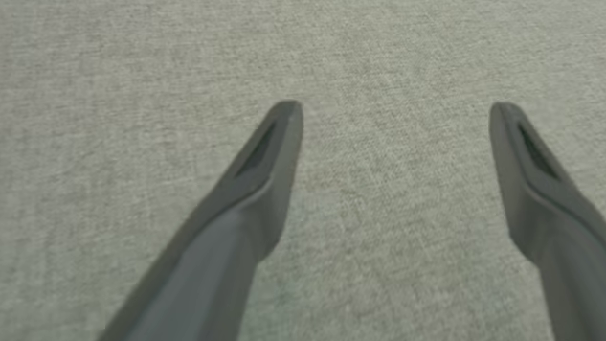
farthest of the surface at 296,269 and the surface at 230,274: The surface at 296,269
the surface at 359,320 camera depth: 111 mm
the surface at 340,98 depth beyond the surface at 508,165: 71 mm
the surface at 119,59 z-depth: 154 mm
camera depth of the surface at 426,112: 156 mm
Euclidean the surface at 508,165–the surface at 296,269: 56 mm
